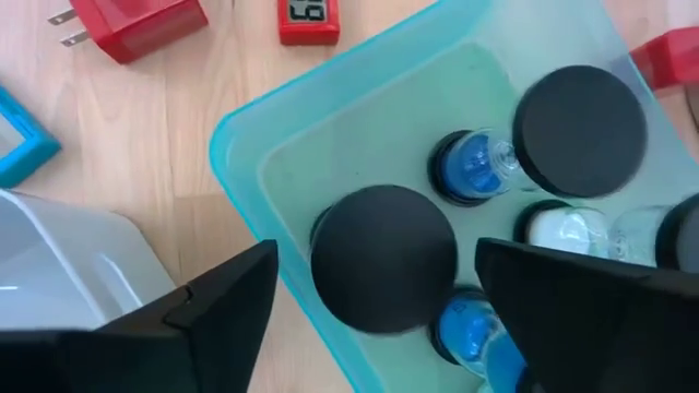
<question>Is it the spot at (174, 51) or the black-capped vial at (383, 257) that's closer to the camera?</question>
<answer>The black-capped vial at (383, 257)</answer>
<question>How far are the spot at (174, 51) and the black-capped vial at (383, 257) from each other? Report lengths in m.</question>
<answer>0.178 meters</answer>
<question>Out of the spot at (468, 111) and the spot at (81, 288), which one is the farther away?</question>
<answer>The spot at (468, 111)</answer>
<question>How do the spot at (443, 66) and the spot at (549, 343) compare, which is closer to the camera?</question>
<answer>The spot at (549, 343)</answer>
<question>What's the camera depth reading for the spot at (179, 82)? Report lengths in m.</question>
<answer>0.203 meters</answer>
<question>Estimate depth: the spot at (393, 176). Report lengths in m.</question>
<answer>0.214 meters</answer>
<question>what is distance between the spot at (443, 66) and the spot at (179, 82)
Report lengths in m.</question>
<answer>0.159 meters</answer>
